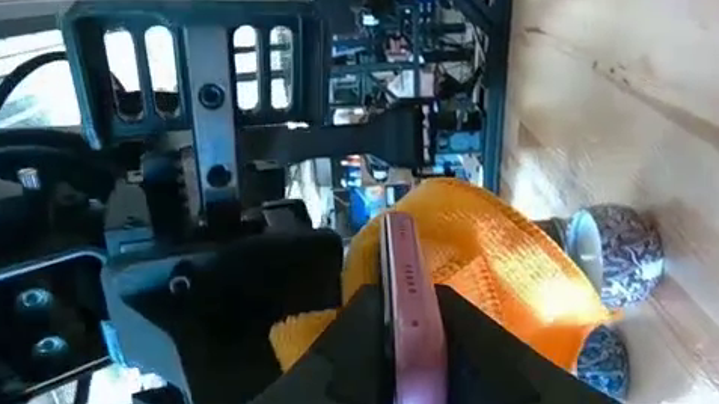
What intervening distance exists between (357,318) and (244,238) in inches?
2.26

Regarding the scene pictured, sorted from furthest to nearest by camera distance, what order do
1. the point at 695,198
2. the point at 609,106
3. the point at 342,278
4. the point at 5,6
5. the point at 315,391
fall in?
1. the point at 5,6
2. the point at 609,106
3. the point at 695,198
4. the point at 342,278
5. the point at 315,391

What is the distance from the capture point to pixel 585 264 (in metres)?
0.312

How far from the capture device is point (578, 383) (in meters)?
0.062

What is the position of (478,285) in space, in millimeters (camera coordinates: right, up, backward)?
(32, -23, -131)

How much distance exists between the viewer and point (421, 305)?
8.5 centimetres

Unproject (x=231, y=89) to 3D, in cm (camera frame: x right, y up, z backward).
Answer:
(-3.4, 3.0, -13.2)

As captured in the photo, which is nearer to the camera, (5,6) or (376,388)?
(376,388)

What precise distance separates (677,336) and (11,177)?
0.335m

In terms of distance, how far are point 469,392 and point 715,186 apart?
9.49 inches

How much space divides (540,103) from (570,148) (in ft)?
0.307

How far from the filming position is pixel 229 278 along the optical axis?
13.1cm

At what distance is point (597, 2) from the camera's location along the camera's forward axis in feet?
1.221

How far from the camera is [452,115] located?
64.7 cm

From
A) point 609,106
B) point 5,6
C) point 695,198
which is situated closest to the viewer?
point 695,198

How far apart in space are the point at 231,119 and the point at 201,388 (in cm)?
7.2

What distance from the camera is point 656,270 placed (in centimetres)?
28.2

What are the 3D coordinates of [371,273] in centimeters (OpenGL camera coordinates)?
(0.3, -1.9, -12.6)

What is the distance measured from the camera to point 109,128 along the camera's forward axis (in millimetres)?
140

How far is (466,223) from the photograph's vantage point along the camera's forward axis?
0.452 ft

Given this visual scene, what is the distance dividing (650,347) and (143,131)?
313 millimetres

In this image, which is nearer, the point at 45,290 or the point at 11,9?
the point at 45,290

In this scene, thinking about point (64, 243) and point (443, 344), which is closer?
point (443, 344)
